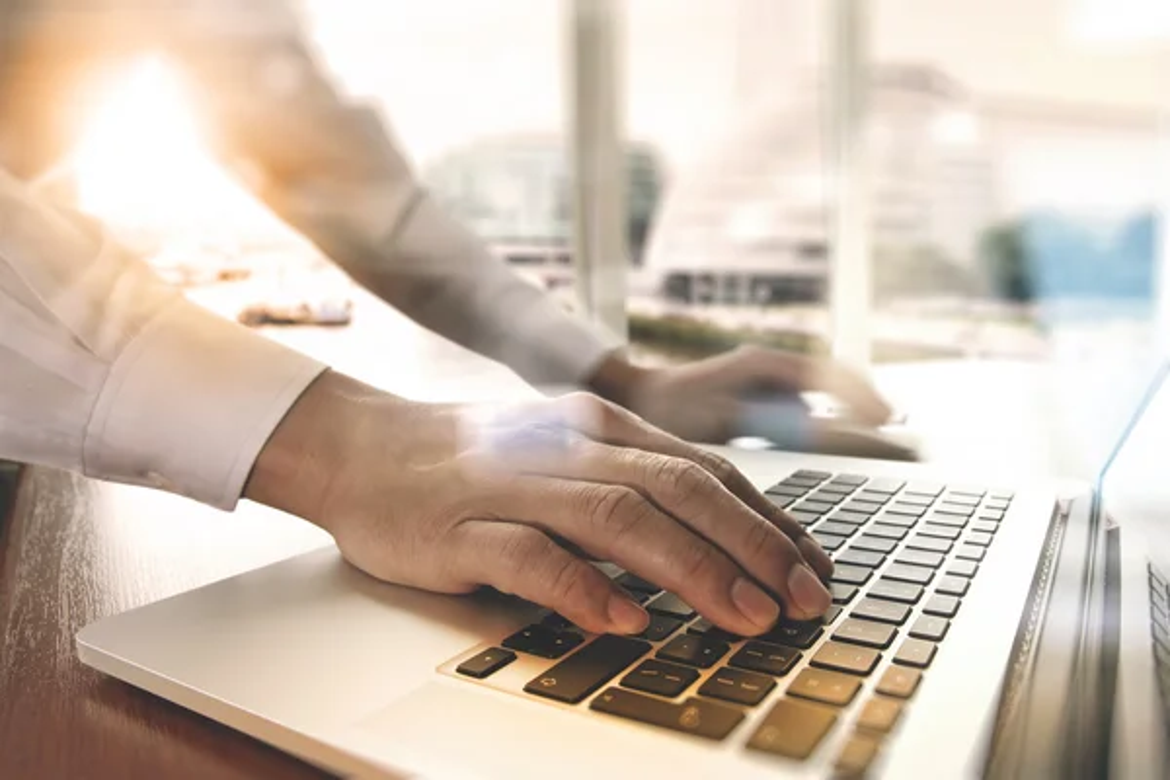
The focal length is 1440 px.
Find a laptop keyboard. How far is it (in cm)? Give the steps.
Location: (796, 658)
Edge pixels: (468, 677), (1011, 502)
Size in the image = √((1011 - 468)² + (677 - 502)²) = 571 px
True size ≈ 17.8 cm
Depth = focal length · true size / size in the image = 1440 · 17.8 / 571 = 44.9 cm
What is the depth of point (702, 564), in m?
0.47
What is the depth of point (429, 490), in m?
0.52
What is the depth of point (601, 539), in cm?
48.5
